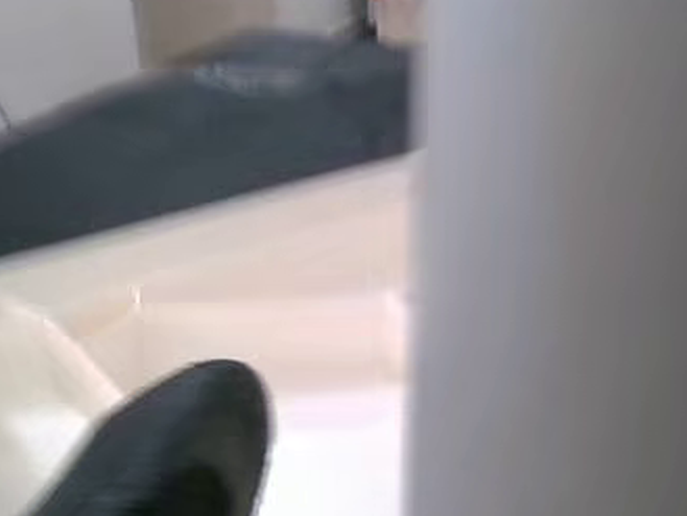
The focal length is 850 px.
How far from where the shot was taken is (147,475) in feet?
0.240

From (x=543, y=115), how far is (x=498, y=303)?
0.034 ft

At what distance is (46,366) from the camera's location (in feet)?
1.017

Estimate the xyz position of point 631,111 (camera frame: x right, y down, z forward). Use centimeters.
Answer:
(1.3, -0.7, 3.8)

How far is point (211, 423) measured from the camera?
85 millimetres

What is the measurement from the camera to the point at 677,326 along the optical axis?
0.038 m

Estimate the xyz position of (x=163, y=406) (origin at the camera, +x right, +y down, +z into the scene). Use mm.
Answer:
(-18, 15, 87)

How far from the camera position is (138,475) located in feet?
0.240

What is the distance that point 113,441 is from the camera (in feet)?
0.264

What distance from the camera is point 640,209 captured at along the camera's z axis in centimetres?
3.8

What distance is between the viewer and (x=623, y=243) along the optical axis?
3.9 cm

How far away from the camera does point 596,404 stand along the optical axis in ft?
0.135

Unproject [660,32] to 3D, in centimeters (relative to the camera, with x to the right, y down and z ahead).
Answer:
(1.4, -1.0, 3.6)
